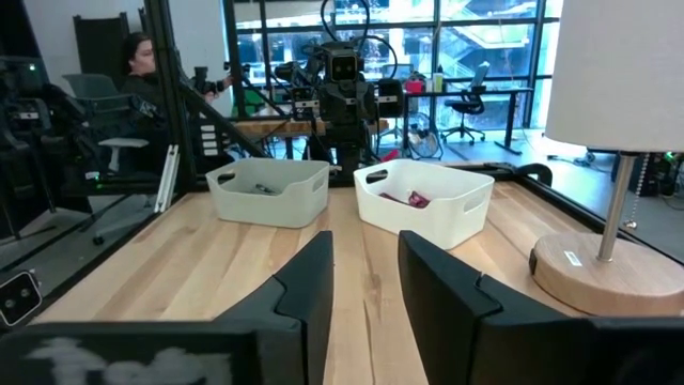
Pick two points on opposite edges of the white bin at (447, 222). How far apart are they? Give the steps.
Actual size ≈ 20.2 cm
Edge pixels: (356, 189), (485, 216)
Apparent size = √((485 − 356)² + (216 − 189)²) = 132 px
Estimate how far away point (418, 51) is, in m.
4.203
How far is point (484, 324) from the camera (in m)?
0.061
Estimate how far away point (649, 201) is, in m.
2.700
